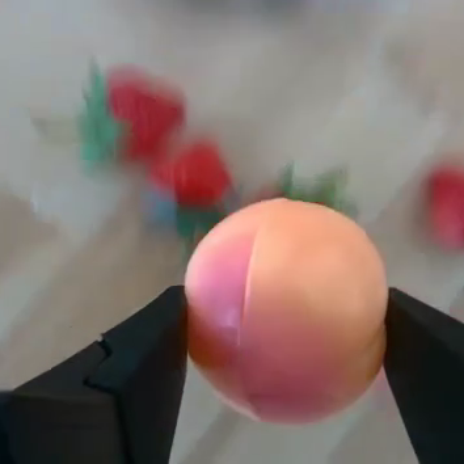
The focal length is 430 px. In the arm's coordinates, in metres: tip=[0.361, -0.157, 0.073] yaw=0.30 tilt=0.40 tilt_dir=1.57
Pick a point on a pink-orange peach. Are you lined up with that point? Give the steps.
Pink-orange peach: at (285, 278)
Spot straight below the gripper: (282, 306)
Gap right in the image ~ -0.002 m
Gap up in the image ~ 0.008 m
Image right, in the arm's axes = (cos(yaw), sin(yaw)) = (cos(0.30), sin(0.30)) = (0.955, 0.296)
Image up, in the arm's axes = (-sin(yaw), cos(yaw)) = (-0.296, 0.955)
Move = gap right * image right + gap up * image up = -0.002 * (0.955, 0.296) + 0.008 * (-0.296, 0.955) = (-0.004, 0.007) m
New position = tip + move = (0.361, -0.157) + (-0.004, 0.007) = (0.357, -0.150) m
Distance to move = sqrt((-0.004)**2 + 0.007**2) = 0.008 m
Lined up (within 0.02 m)? 0.008 < 0.02, so yes
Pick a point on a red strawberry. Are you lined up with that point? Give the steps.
Red strawberry: at (144, 102)
Spot straight below the gripper: (282, 306)
Gap right in the image ~ -0.042 m
Gap up in the image ~ 0.072 m
Image right, in the arm's axes = (cos(yaw), sin(yaw)) = (cos(0.30), sin(0.30)) = (0.955, 0.296)
Image up, in the arm's axes = (-sin(yaw), cos(yaw)) = (-0.296, 0.955)
Move = gap right * image right + gap up * image up = -0.042 * (0.955, 0.296) + 0.072 * (-0.296, 0.955) = (-0.061, 0.056) m
New position = tip + move = (0.361, -0.157) + (-0.061, 0.056) = (0.300, -0.101) m
Distance to move = sqrt((-0.061)**2 + 0.056**2) = 0.083 m
Lined up (within 0.02 m)? 0.083 >= 0.02, so no
